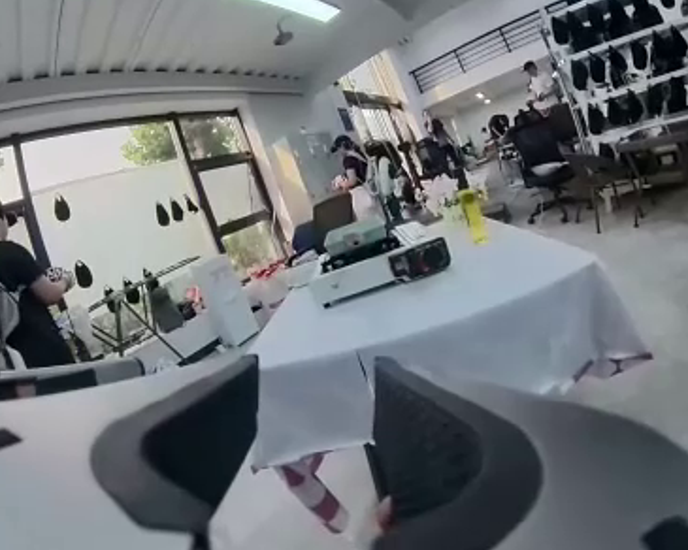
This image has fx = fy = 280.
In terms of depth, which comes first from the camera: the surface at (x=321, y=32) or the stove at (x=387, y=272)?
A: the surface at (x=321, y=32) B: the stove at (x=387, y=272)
B

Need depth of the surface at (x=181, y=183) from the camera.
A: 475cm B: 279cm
B

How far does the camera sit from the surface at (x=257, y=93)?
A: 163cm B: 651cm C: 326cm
C

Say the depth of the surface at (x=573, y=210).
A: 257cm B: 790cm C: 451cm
A

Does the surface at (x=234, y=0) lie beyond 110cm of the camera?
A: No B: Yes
B

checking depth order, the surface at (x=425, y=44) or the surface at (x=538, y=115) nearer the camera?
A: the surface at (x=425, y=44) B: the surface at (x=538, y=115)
B

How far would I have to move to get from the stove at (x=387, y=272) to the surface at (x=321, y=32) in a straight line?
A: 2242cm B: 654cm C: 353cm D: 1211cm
C

